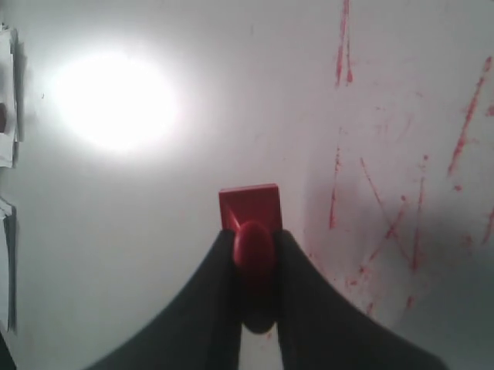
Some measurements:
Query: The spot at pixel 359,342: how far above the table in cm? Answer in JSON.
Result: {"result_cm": 6.9}
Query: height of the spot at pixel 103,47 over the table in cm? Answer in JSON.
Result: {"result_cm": 0.0}
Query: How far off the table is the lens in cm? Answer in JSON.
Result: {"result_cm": 12.8}
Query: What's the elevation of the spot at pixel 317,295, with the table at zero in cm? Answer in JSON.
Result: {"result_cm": 6.2}
